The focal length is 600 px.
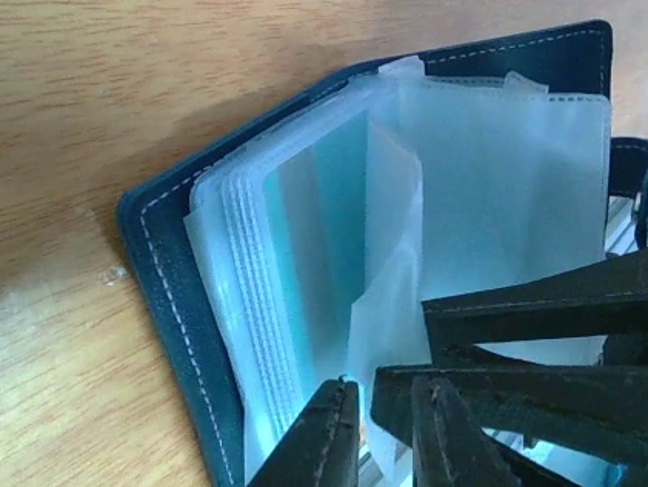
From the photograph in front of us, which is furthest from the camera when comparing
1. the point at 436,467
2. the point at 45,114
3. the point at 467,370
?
the point at 467,370

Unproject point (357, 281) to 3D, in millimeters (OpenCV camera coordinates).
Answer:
(9, 10, 156)

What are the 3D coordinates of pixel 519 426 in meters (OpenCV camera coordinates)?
(0.038, 0.036, 0.117)

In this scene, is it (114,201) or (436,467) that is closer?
(436,467)

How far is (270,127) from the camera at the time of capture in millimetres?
140

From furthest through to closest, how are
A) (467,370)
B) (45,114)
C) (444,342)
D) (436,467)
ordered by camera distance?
(444,342), (467,370), (45,114), (436,467)

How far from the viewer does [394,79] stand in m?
0.155

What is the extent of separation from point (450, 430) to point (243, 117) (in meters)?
0.088

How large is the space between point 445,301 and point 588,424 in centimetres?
4.4

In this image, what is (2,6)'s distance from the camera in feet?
0.308

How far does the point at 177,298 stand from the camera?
12.7cm

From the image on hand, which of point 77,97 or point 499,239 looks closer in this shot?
point 77,97

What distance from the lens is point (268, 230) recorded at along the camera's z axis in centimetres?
12.8

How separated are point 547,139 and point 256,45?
7.5 centimetres

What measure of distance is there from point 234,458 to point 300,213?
0.208ft

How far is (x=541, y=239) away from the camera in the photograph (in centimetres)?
15.7

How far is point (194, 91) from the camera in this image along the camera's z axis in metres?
0.125

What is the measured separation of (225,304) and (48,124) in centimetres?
4.9

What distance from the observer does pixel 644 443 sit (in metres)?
0.103

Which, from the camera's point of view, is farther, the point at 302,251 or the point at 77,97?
the point at 302,251

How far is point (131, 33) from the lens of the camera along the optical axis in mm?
111

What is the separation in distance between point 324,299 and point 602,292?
0.065m

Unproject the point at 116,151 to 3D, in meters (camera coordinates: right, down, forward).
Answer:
(-0.038, -0.017, 0.115)
